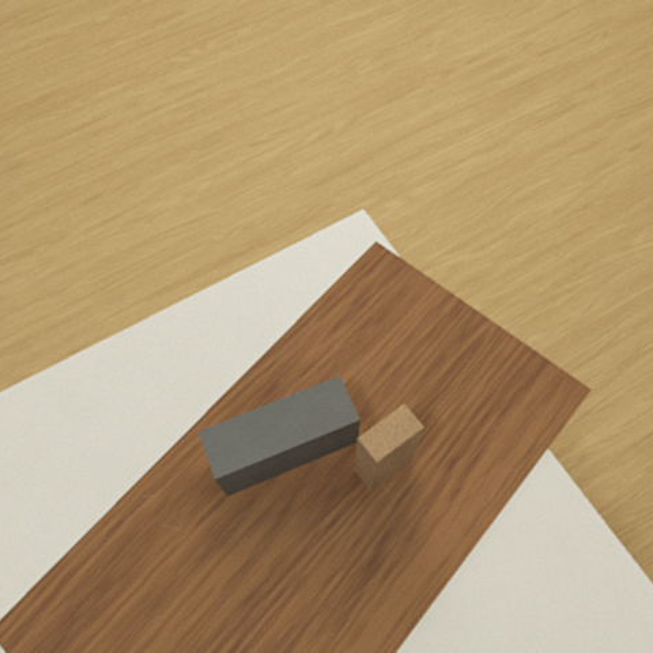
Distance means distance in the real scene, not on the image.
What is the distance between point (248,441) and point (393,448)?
About 0.144 m
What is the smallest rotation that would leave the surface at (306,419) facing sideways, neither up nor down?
About 90°
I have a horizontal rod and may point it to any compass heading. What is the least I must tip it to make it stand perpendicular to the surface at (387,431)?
About 90°
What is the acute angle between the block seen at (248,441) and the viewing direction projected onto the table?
About 70°
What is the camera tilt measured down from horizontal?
About 63°
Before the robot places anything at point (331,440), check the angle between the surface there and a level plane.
About 90°
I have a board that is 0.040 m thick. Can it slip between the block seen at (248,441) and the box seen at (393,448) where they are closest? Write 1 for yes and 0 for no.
0
